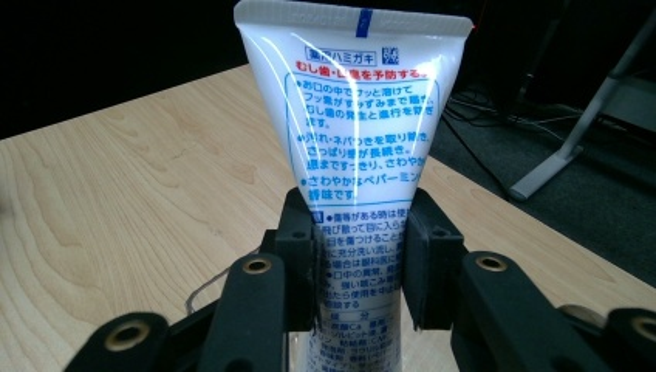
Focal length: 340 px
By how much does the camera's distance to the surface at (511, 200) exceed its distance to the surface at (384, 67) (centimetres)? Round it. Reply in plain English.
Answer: By about 126 centimeters.
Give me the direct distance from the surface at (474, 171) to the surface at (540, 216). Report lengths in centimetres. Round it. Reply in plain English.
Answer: It's about 31 centimeters.
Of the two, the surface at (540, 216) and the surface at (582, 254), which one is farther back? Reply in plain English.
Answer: My answer is the surface at (540, 216).
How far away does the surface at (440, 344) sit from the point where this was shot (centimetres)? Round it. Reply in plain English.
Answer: The depth is 24 centimeters.
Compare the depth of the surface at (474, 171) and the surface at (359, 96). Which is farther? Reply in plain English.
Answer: The more distant is the surface at (474, 171).
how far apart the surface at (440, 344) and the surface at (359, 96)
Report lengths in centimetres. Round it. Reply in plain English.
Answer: Looks like 22 centimeters.
